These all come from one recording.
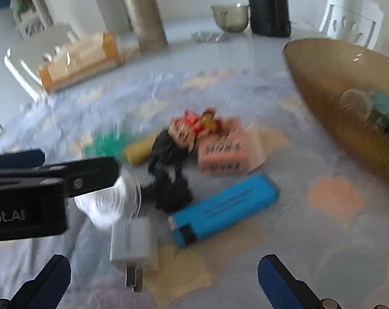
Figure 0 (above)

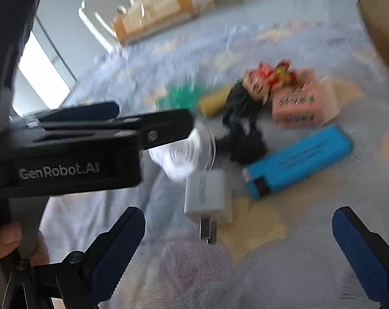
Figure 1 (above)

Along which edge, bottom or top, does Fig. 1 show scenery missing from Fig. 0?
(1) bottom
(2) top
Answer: (1)
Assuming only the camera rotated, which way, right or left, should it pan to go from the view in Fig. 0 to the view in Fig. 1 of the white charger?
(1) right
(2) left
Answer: (2)
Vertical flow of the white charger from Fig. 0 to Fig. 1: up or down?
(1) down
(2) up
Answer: (2)
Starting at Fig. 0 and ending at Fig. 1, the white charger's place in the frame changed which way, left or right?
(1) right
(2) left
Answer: (1)
